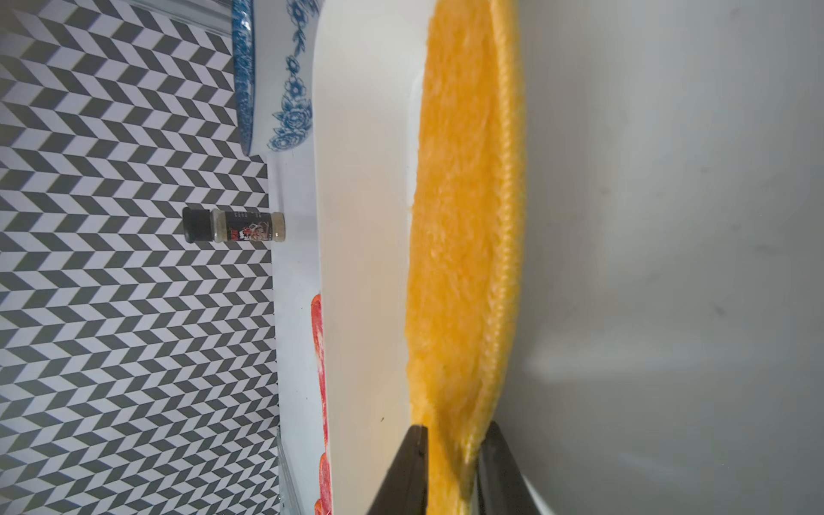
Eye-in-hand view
sideways + vertical offset from gripper axis to the shallow white box at <365, 223>
Answer in a sentence. Getting the TCP in line with the shallow white box at <365, 223> takes 2.9 cm left and 4.9 cm up.
How much further along its pointing direction must the tool tip go to reach the level of the spice jar at <233, 225>? Answer in a sentence. The approach depth from the fingertips to the spice jar at <233, 225> is about 27.6 cm.
How far forward of the tool tip is the shallow white box at <365, 223>, along the tool axis? Answer in a sentence. The forward offset of the shallow white box at <365, 223> from the gripper's fingertips along the tool axis is 5.5 cm.
Looking at the image, does the spice jar at <233, 225> sit to the right of the end effector? nope
